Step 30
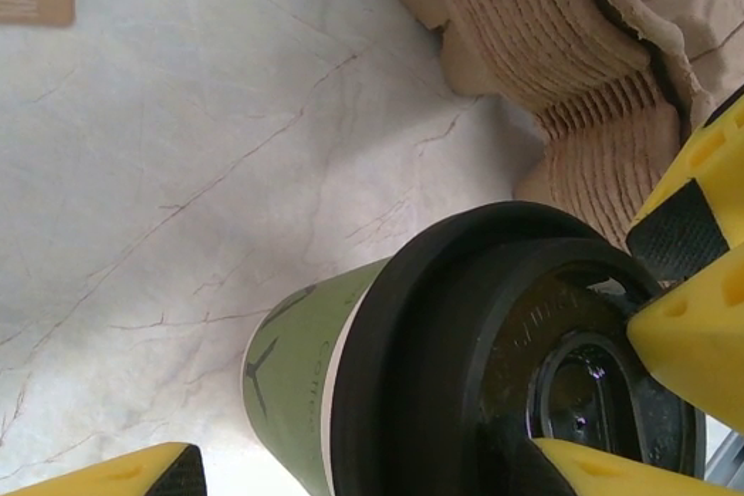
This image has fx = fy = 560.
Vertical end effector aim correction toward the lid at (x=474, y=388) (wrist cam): up
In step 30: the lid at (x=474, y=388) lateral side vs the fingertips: right
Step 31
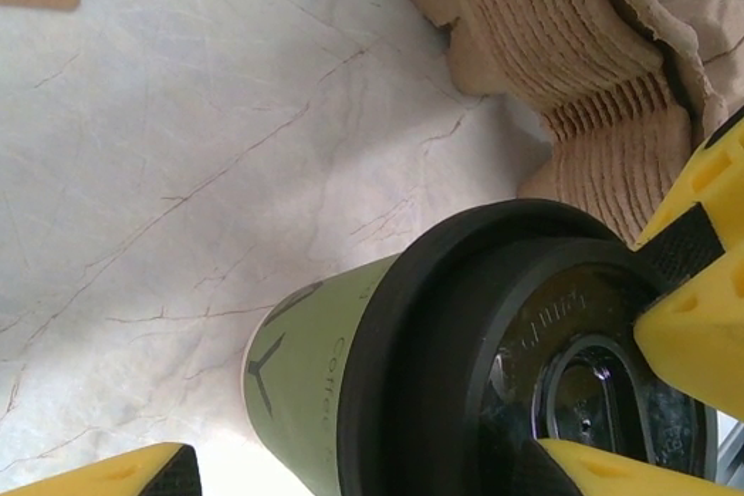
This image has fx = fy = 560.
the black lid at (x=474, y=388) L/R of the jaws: right
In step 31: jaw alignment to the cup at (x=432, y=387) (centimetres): right: 1.2 / up: 1.5
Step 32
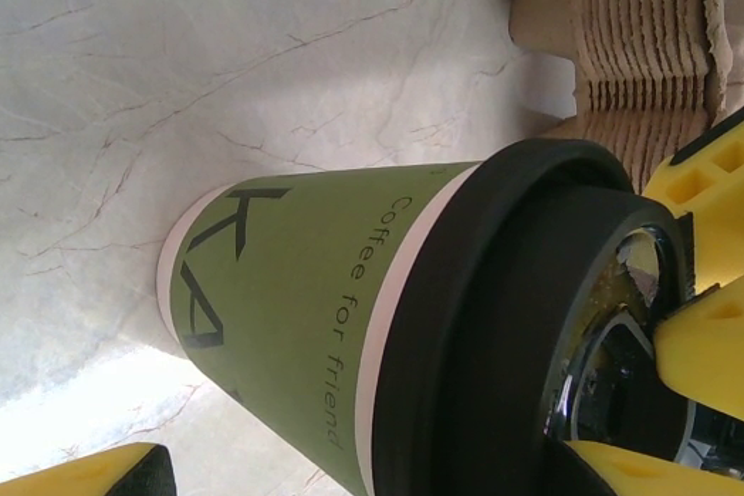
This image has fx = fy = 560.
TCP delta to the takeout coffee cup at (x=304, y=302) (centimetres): left: 1.0 / up: 2.0 / forward: 2.2
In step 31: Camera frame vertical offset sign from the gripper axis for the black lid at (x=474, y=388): up
